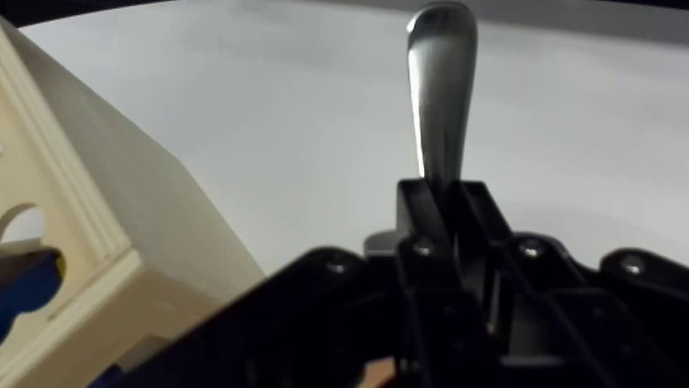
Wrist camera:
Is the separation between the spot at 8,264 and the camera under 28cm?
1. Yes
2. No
1
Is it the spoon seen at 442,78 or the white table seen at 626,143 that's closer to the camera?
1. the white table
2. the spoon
2
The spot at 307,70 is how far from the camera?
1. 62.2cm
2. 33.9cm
2
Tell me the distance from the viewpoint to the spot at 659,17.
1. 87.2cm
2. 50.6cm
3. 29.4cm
3
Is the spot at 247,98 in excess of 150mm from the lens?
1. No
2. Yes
2
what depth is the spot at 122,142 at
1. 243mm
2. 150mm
1
